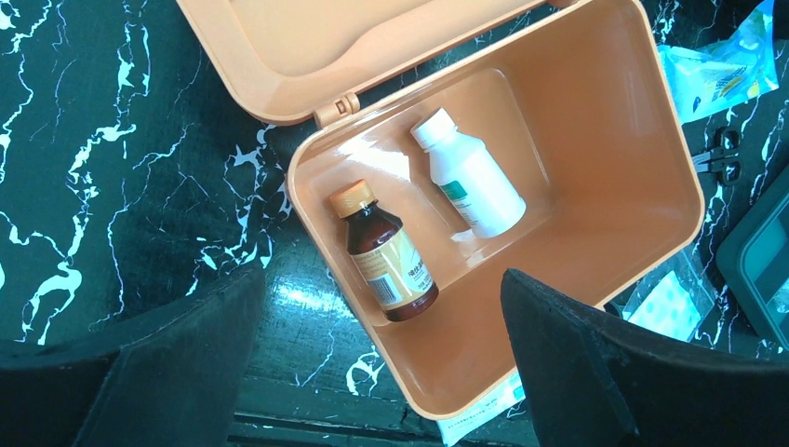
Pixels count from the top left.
> How far forward is the blue packet, measured from the fingertips along where the gripper points?
A. 6.2 inches B. 10.1 inches
B.
> whats the distance gripper tips -> the brown bottle
A. 10.3 inches B. 4.7 inches
B.
> gripper to the blue packet: go left or go right?
A. right B. left
A.
